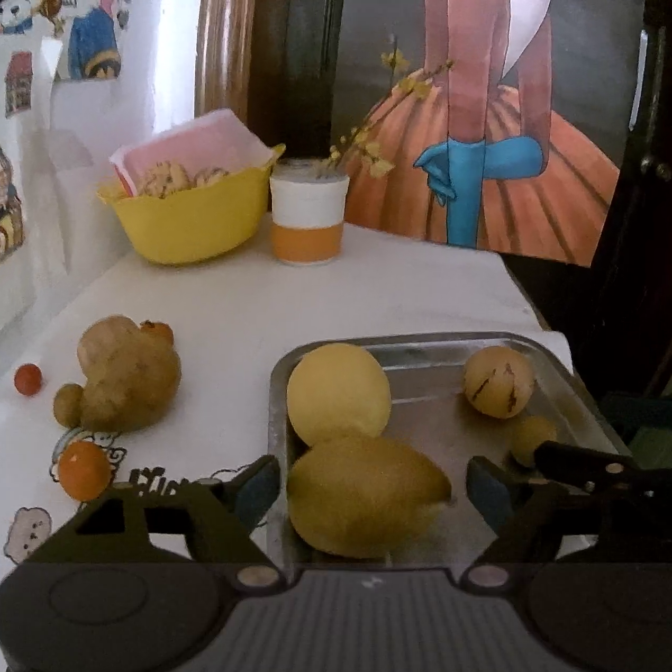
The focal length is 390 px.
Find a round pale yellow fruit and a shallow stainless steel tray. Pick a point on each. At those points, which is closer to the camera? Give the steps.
Round pale yellow fruit: pixel (338, 391), depth ~ 18.9 cm
Shallow stainless steel tray: pixel (554, 364), depth ~ 27.0 cm
Comparison: 18.9 < 27.0
Closer to the camera: round pale yellow fruit
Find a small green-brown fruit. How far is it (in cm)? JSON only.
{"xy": [69, 405], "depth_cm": 18.9}
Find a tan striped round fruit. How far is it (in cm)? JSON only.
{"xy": [498, 381], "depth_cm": 22.3}
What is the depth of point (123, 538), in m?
0.062
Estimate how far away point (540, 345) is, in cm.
28.5
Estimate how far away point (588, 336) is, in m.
0.888
